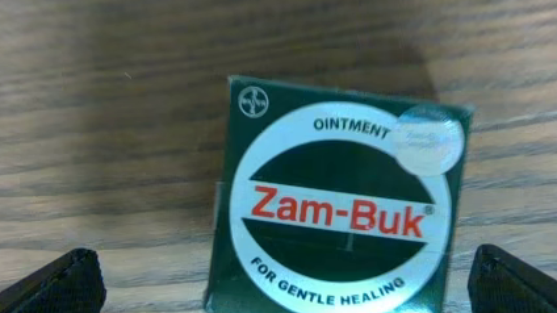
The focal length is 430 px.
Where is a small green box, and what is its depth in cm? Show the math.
Location: (338, 197)
Edges: (219, 194), (453, 225)
Span in the image = √((453 − 219)² + (225 − 194)²) = 236 px
True span ≈ 5.9 cm
Depth = focal length × true span ÷ span in the image = 430 × 5.9 ÷ 236 = 10.8 cm
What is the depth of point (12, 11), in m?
0.143
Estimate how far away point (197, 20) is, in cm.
13.8
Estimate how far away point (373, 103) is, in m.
0.108
